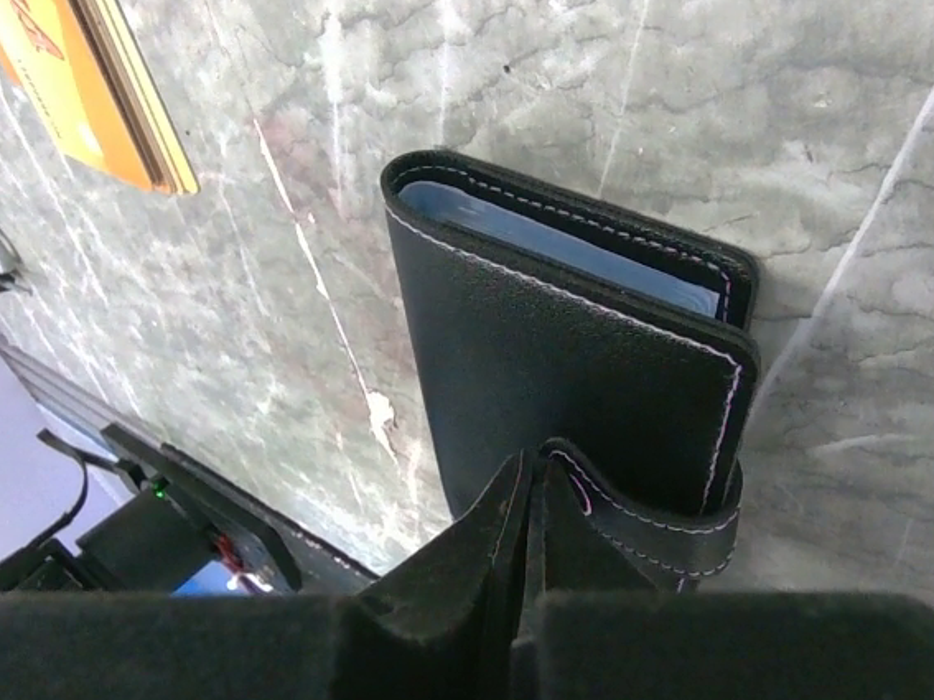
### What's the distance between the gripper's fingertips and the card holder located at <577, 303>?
44 mm

